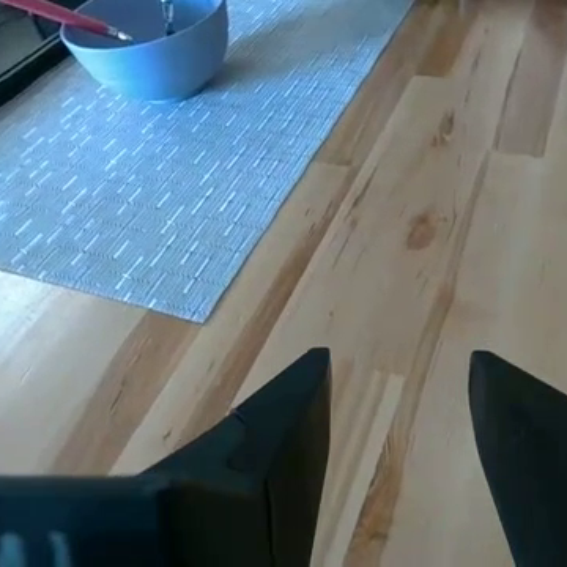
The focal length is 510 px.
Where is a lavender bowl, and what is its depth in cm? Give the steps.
Position in the image: (156, 68)
Opposite edges: (71, 51), (226, 51)
Apparent size = 226 − 71 = 155 px
True size ≈ 13.0 cm
Distance = focal length × true size / apparent size = 510 × 13.0 / 155 = 42.8 cm
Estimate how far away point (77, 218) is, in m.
0.40
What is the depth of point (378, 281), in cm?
33.0
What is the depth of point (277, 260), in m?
0.35
